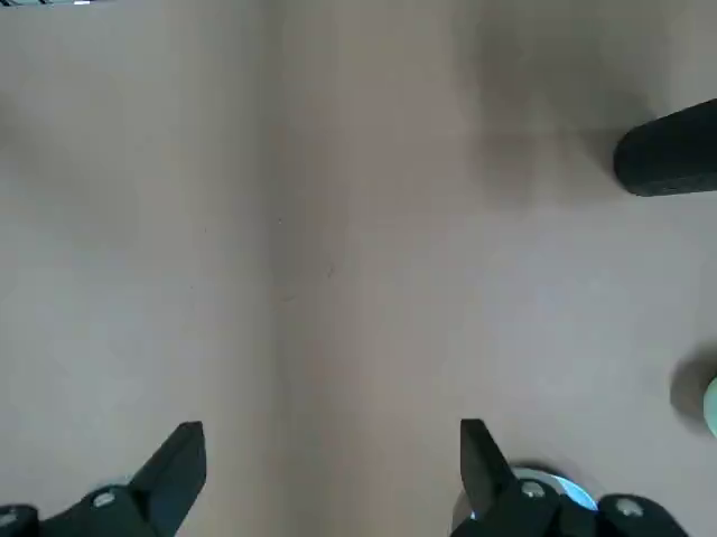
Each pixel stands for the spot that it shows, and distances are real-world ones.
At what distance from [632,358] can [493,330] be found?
205mm

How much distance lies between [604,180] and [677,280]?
17.6 centimetres

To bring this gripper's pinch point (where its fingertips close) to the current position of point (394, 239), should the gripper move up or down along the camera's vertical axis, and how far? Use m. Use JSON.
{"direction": "up", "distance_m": 0.097}

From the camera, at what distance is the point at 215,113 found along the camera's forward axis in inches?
23.01

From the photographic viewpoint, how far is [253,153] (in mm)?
589

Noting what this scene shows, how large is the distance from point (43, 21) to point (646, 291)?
901mm

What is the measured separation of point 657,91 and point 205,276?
2.183 feet

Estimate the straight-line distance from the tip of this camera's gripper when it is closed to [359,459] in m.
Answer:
0.524

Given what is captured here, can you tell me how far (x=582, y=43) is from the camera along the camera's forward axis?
57.4cm

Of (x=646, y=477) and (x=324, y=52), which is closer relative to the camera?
(x=324, y=52)

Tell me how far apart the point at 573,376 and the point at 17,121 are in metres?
0.850

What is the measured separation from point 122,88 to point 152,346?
357 millimetres

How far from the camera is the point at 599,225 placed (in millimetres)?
596

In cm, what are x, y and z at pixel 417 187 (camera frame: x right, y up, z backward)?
(7.8, 11.4, -59.3)

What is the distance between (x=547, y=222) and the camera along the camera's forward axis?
59.6 centimetres

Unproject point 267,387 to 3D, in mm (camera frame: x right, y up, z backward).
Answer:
(-133, -168, -621)

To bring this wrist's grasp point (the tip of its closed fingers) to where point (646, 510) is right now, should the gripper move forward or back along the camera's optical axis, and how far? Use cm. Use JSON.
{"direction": "back", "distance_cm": 6.8}

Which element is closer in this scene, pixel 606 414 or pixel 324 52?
pixel 324 52

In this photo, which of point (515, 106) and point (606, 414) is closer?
point (515, 106)

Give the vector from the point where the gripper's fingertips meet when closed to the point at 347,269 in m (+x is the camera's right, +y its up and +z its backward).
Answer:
(-0.008, 0.057, -0.448)

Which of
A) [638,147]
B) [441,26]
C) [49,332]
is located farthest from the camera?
[49,332]

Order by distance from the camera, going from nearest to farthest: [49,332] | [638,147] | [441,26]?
[638,147] → [441,26] → [49,332]

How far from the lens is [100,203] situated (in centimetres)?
59.6

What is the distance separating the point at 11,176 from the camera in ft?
1.948

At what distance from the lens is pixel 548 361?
61.5cm

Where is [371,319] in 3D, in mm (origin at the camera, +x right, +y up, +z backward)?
(16, -69, -611)

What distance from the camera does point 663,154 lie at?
19.10 inches
